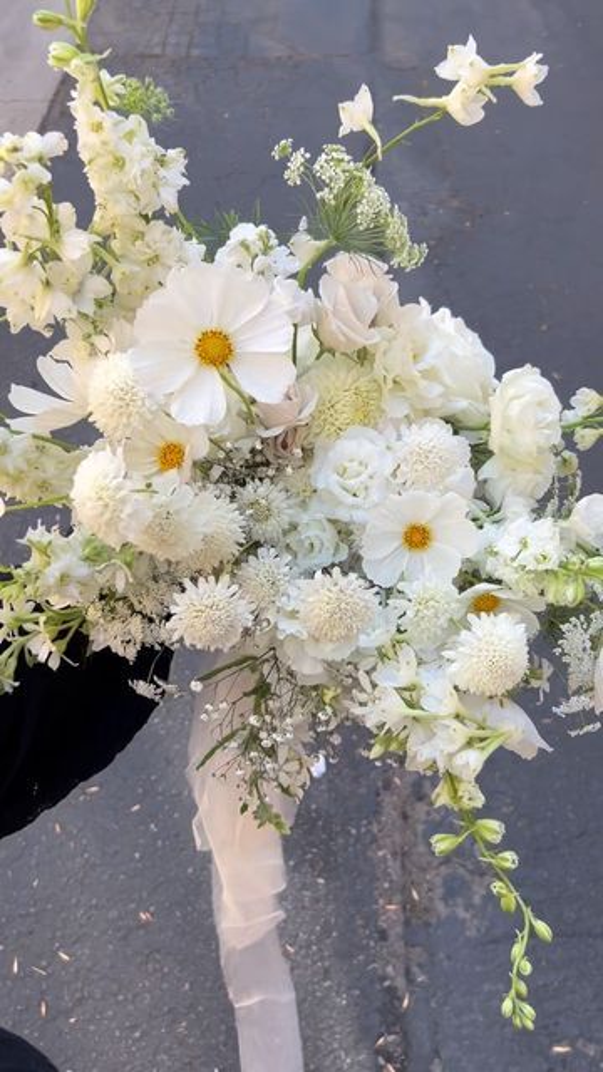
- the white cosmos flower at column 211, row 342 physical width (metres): 0.072
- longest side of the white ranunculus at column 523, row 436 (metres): 0.062
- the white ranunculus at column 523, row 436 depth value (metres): 0.864
